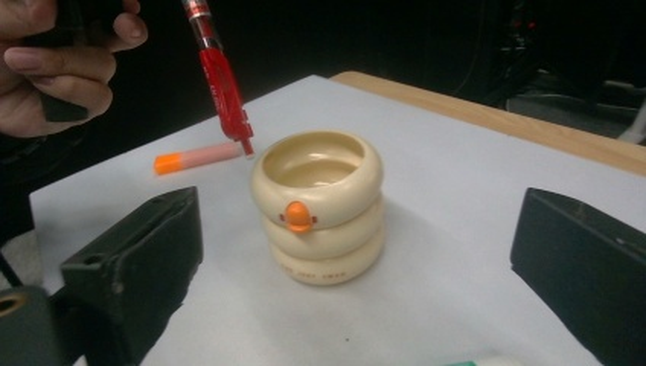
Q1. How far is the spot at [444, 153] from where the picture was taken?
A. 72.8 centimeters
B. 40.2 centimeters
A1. B

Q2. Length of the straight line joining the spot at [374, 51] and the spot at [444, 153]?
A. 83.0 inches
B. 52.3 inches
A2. B

